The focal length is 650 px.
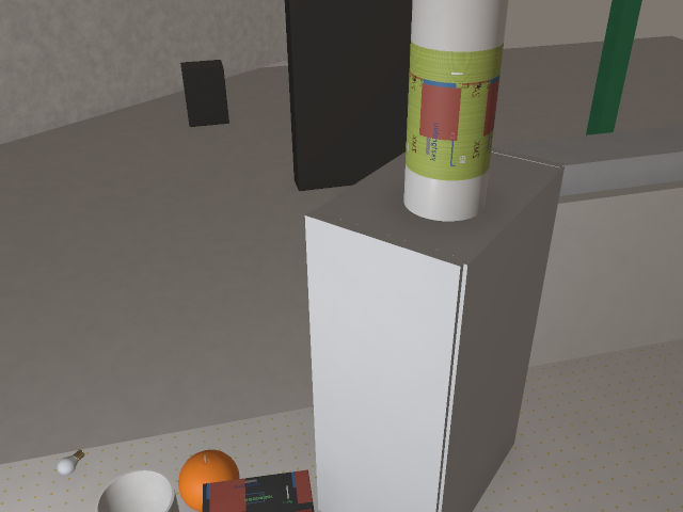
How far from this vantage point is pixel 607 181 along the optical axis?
4.773 feet

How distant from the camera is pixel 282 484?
75.1 cm

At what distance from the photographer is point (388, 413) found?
0.653 meters

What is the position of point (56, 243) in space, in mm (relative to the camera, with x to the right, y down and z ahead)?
(-1199, -52, 2741)

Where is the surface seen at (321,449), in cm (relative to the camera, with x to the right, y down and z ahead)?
(-2.3, 22.3, 75.2)

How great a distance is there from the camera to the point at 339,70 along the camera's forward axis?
9.469 ft

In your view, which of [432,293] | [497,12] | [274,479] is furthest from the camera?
[274,479]

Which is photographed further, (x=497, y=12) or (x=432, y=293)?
(x=432, y=293)

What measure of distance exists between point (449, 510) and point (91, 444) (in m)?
1.377

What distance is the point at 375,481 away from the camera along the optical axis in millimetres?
719

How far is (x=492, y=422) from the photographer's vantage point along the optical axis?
2.486ft

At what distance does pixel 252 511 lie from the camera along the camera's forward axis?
2.366 feet

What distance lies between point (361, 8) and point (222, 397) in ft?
5.720

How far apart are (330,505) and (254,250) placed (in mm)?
1943

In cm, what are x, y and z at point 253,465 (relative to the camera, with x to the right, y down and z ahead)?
(-11.8, 28.1, 87.5)

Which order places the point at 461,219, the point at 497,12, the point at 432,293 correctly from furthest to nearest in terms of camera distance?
1. the point at 461,219
2. the point at 432,293
3. the point at 497,12

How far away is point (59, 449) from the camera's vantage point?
5.858 ft

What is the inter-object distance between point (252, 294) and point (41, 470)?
154.2 cm

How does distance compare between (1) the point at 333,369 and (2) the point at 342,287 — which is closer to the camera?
(2) the point at 342,287

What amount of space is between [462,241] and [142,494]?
0.499 m

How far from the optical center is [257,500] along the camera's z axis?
73.3 centimetres

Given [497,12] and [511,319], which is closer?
[497,12]

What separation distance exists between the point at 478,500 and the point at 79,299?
6.381 ft
